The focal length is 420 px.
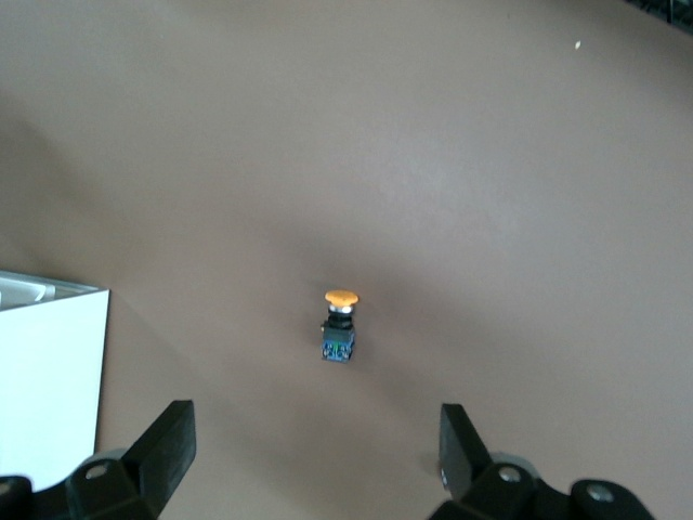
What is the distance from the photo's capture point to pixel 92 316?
0.53 meters

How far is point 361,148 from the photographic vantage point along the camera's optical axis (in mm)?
493

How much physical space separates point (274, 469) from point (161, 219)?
0.36 metres

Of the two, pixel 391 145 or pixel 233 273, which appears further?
pixel 233 273

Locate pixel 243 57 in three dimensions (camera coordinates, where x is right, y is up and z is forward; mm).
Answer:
(-129, 247, 505)

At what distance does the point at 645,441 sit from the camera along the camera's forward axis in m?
0.47

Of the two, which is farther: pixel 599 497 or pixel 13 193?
pixel 13 193

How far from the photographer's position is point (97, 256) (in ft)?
1.85

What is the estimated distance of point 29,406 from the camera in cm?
45.7

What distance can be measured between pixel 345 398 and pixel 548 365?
0.24 m

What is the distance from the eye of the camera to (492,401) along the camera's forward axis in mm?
496

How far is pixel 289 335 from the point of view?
53.0 cm

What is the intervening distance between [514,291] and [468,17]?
310 mm

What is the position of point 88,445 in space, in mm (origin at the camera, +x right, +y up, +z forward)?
(-360, -254, 572)

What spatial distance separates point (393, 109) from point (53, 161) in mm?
460

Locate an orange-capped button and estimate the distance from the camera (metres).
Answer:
(339, 323), 0.491 metres

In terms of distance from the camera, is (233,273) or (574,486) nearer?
(574,486)

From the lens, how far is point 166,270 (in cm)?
55.0
